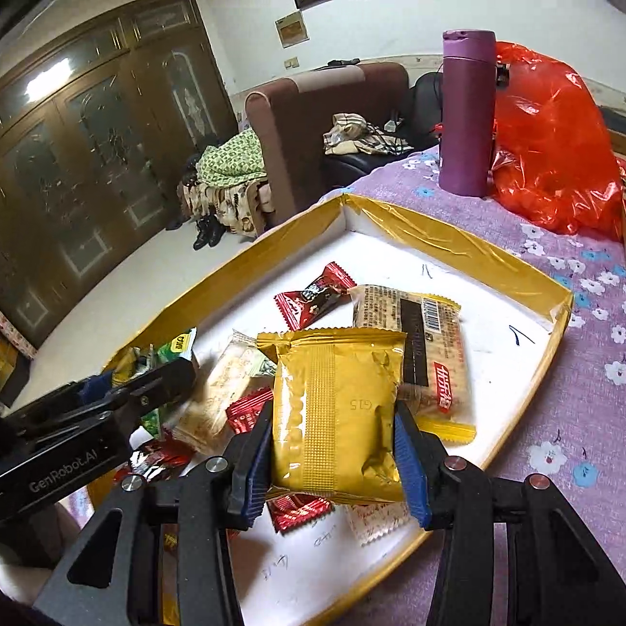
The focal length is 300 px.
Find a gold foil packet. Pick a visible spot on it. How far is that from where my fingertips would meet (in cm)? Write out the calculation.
Where the fingertips would meet: pixel (335, 412), depth ≈ 12.9 cm
Gold foil packet: pixel (334, 409), depth ≈ 10.1 cm
Forward = object depth - fingertip depth = 10.1 - 12.9 = -2.8 cm
Right of the fingertips ≈ -0.1 cm
Down from the fingertips ≈ -0.9 cm
Total distance = √(forward² + right² + down²) = √((-2.8)² + (-0.1)² + (-0.9)²) = 2.9 cm
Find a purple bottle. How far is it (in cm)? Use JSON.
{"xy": [467, 110], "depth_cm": 23.3}
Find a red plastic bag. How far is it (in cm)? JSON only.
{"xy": [552, 139], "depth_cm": 19.8}
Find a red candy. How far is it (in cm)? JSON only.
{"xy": [316, 295], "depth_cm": 22.4}
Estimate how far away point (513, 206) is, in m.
0.268
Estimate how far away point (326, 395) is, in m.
0.104
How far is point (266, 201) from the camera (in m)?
1.427
